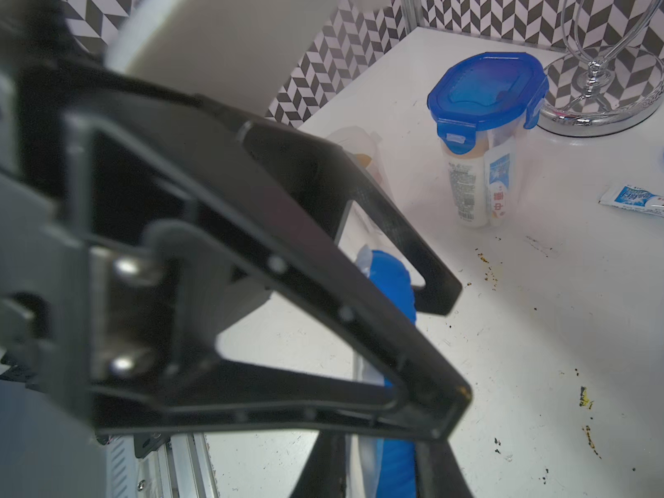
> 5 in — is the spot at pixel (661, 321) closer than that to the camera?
Nope
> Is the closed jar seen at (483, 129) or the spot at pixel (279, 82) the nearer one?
The spot at pixel (279, 82)
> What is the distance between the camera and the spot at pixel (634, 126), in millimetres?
287 mm
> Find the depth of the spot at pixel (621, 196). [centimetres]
26 cm
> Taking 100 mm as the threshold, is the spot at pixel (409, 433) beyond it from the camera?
Nope
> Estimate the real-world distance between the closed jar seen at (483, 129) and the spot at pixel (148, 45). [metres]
0.20 m
